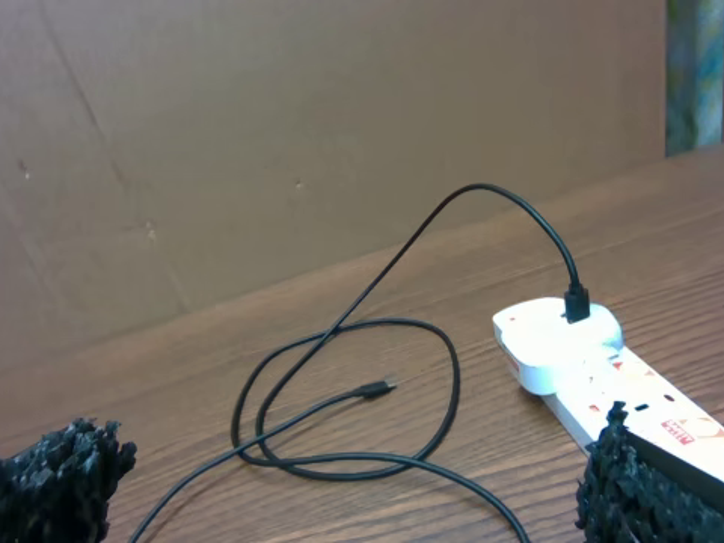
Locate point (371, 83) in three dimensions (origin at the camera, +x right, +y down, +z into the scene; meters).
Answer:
(0.011, -0.215, 0.559)

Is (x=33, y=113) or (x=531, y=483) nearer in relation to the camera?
(x=531, y=483)

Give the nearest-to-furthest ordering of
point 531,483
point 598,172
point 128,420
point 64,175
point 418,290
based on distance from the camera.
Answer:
1. point 531,483
2. point 128,420
3. point 418,290
4. point 64,175
5. point 598,172

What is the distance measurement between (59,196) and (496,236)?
1.686ft

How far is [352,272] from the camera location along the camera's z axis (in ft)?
1.966

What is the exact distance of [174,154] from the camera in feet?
1.843

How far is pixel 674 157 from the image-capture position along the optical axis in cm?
63.3

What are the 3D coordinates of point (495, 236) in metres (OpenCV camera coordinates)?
(0.157, -0.042, 0.578)

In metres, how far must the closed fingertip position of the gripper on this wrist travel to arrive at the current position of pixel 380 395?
0.296

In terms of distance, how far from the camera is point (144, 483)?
37.0 centimetres

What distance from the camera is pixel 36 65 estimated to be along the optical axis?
1.671 feet

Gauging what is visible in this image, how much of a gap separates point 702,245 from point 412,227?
31.1cm

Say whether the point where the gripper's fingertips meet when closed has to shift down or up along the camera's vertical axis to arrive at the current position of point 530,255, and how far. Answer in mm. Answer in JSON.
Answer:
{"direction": "up", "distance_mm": 51}

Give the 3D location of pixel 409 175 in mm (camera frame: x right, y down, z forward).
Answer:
(59, -119, 607)

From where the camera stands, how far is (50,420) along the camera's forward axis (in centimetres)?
49.2

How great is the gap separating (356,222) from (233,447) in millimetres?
327

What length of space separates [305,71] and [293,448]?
0.400 metres

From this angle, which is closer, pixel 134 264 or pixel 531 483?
pixel 531 483

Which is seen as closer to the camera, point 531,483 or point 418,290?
point 531,483

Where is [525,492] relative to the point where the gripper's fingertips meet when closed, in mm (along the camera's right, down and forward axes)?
(94, 90, 181)

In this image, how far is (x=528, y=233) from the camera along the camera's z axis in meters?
0.561

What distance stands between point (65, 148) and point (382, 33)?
1.242 ft

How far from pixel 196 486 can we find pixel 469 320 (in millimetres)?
259

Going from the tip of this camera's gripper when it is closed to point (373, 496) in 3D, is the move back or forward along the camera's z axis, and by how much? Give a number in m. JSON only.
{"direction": "forward", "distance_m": 0.208}

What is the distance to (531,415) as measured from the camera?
325 mm

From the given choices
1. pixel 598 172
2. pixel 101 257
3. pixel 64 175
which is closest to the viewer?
pixel 64 175

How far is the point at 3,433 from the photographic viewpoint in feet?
1.624
